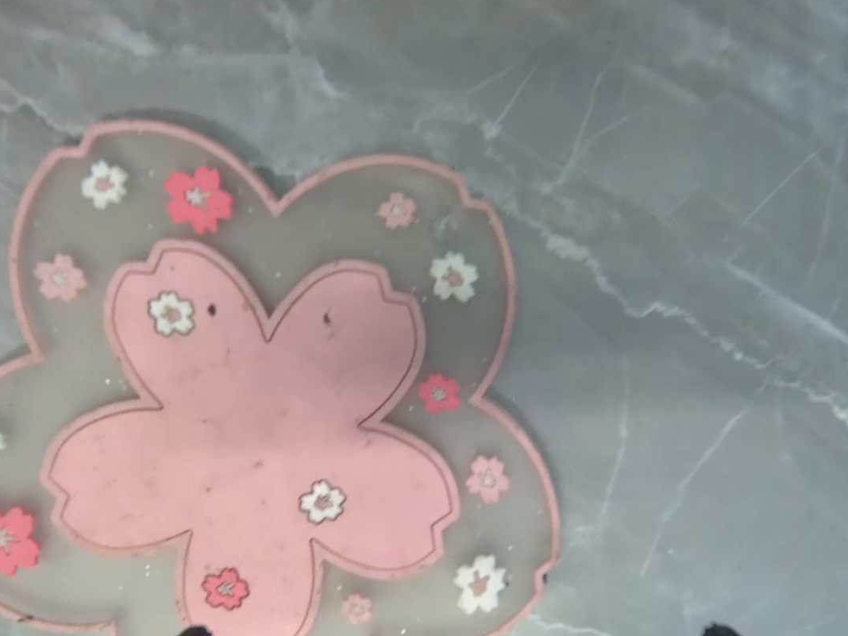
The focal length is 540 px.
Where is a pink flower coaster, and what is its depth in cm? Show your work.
Pixel: (244, 457)
Edges: (25, 356), (557, 551)
Apparent size = sqrt((557 - 25)**2 + (551 - 356)**2) = 567 px
True size ~ 14.0 cm
Depth = focal length * true size / apparent size = 540 * 14.0 / 567 = 13.3 cm
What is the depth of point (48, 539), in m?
0.13
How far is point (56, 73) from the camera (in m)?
0.13
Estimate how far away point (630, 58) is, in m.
0.14
